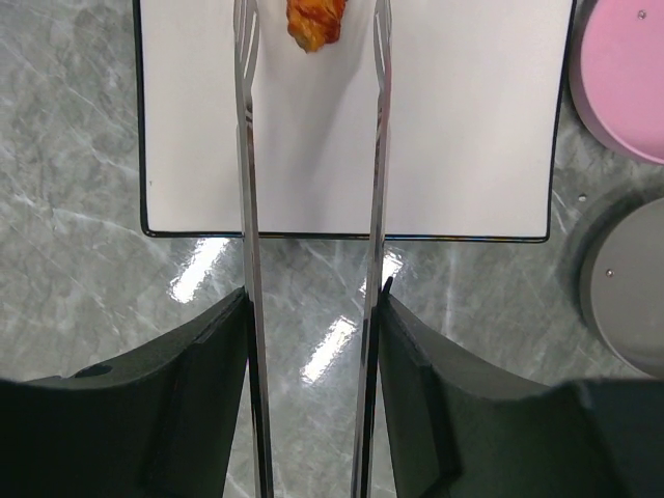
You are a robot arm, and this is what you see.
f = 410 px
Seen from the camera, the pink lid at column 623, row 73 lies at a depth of 22.3 centimetres.
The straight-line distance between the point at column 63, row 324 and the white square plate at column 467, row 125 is 25.4 centimetres.
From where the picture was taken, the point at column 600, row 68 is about 22.2 centimetres away.
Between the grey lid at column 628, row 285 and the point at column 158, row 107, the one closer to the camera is the point at column 158, row 107.
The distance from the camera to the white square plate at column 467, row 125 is 21.7 centimetres.
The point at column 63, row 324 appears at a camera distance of 23.3 centimetres.
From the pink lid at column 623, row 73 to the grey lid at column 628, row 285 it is 12.6 centimetres.
